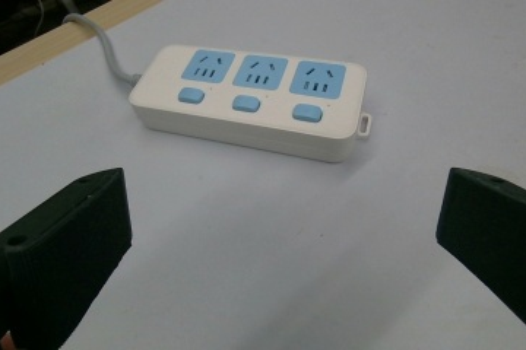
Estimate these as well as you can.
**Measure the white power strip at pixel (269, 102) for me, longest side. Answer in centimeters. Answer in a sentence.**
Physically, the white power strip at pixel (269, 102) is about 17.5 centimeters in length.

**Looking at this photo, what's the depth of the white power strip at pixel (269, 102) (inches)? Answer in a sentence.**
The camera is separated from the white power strip at pixel (269, 102) by 8.4 inches.

